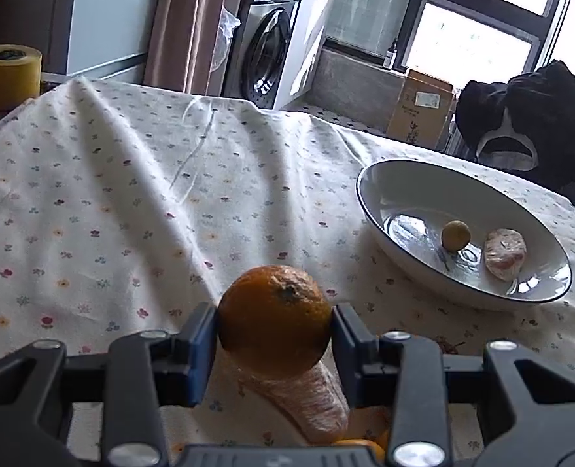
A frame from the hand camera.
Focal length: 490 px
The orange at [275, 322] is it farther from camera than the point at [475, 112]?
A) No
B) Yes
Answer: A) No
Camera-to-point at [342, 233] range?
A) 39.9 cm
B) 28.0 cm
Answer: A) 39.9 cm
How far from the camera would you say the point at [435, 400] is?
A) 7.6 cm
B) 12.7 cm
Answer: A) 7.6 cm
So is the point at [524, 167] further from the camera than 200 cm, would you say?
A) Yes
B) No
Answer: B) No
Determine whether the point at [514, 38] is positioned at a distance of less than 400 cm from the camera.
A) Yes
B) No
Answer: A) Yes
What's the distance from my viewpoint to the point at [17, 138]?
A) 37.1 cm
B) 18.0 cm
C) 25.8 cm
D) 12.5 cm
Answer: A) 37.1 cm
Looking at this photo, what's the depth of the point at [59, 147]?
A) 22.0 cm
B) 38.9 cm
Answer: B) 38.9 cm
